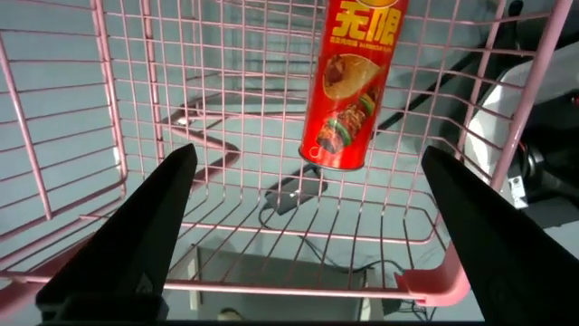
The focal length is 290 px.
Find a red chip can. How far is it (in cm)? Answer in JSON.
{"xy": [363, 28], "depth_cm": 22.5}
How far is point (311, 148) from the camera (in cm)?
27.5
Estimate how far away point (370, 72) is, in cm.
23.9
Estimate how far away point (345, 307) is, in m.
1.195
